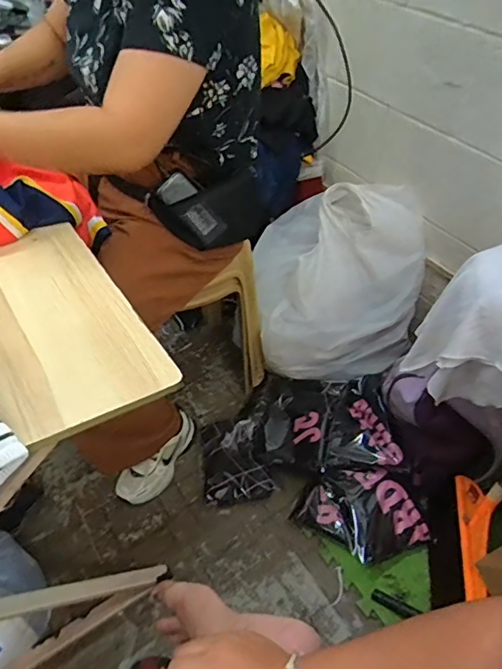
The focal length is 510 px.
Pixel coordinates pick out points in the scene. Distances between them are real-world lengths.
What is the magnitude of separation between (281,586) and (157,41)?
3.217ft

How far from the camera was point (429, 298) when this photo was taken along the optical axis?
138.6 centimetres

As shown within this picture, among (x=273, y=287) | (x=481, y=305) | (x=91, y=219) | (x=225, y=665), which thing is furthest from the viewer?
(x=273, y=287)

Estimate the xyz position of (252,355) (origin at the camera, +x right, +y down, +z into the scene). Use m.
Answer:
(0.004, 0.055, 1.306)

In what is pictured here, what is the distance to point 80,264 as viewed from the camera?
28.15 inches

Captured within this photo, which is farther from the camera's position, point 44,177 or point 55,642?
point 55,642

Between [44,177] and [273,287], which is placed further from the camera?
[273,287]

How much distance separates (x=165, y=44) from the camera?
621 mm

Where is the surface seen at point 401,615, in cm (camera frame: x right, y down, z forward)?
(29.0, 54.1, 97.8)

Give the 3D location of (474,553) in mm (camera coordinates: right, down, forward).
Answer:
(432, 423, 981)

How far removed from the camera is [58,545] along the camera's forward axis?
1.08 m

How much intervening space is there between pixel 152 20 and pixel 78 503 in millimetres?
974

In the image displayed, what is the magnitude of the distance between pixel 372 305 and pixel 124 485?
0.74 m

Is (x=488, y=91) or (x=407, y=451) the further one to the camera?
(x=407, y=451)

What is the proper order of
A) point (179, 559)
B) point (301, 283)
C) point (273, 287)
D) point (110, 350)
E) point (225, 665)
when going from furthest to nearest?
point (273, 287) > point (301, 283) > point (179, 559) > point (110, 350) > point (225, 665)

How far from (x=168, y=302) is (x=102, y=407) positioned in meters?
0.38

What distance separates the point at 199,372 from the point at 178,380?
81.1cm

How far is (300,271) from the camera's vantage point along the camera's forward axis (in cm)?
124.9

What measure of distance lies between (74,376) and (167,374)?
102 mm

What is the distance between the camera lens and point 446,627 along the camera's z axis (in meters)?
0.36

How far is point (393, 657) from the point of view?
38.3cm

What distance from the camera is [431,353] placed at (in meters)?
0.83

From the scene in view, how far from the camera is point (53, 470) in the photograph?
120.6cm
